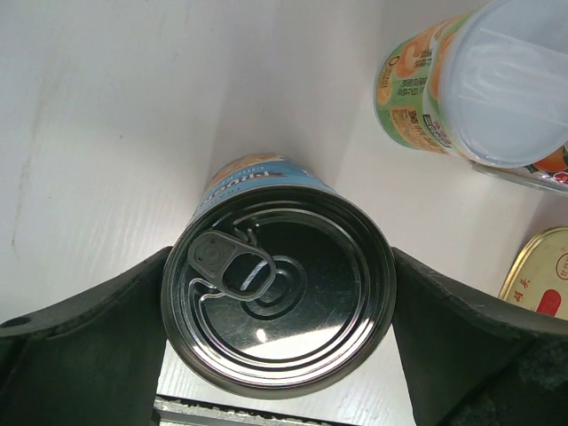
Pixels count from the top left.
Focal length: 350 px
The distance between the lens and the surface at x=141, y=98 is 8 inches.
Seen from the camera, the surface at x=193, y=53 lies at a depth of 8 inches.
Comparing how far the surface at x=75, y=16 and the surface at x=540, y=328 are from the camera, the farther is the surface at x=75, y=16.
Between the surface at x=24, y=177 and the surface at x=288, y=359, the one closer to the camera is the surface at x=288, y=359.
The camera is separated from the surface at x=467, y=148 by 6 inches.
